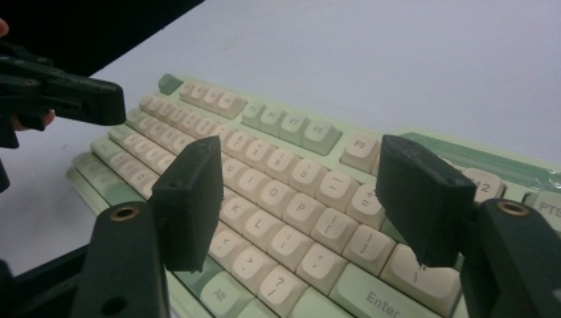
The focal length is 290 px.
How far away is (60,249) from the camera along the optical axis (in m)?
0.22

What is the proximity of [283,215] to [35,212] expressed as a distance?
24.9cm

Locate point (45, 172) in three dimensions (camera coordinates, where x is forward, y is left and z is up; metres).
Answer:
(0.295, 0.243, -0.015)

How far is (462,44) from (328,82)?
11.9cm

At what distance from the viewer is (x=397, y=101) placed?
22.5 centimetres

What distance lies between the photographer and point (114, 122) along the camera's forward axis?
18.4cm

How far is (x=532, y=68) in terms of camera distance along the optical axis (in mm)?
208

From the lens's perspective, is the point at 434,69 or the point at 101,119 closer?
the point at 101,119

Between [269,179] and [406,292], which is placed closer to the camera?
[406,292]

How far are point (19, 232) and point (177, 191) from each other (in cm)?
27.2

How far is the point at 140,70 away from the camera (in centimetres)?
39.9

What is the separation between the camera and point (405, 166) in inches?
3.29

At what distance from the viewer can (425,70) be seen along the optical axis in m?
0.24

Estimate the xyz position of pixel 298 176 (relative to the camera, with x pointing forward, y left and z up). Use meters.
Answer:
(0.159, -0.010, -0.010)

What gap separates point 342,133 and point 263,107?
59 millimetres

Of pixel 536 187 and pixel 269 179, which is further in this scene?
pixel 269 179

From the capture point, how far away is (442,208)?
69 mm

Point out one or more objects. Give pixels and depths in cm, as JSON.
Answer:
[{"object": "keyboard", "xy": [278, 199], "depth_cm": 15.6}]
